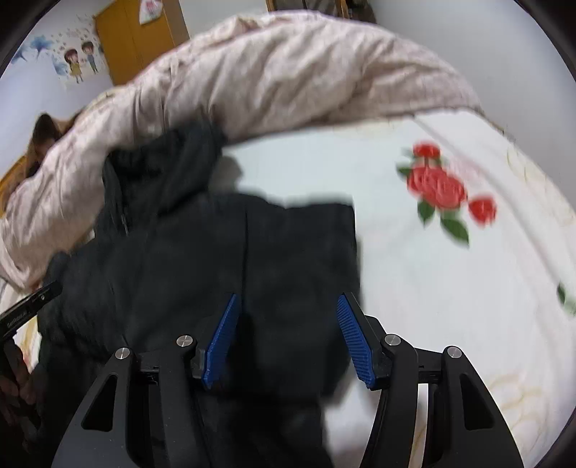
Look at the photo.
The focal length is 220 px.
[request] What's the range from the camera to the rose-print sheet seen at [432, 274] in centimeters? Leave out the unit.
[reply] 17.7
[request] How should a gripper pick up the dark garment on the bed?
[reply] Pinch a loose fold or edge of the fabric and lift it gently, without grabbing the sheet underneath.
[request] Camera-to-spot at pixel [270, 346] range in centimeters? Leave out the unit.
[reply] 13.0
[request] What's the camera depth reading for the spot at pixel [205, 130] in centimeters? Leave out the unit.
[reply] 27.7
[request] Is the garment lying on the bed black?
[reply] Yes, it is black.
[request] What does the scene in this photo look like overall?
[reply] Dark clothing lies spread out on a pale bed sheet with a floral print, with bunched-up bedding behind it. Black gripper fingers with blue tips reach in from the bottom of the view. A wall with cartoon-like pictures is partly visible in the upper left.
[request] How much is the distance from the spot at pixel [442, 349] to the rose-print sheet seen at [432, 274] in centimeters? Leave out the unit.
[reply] 7.3
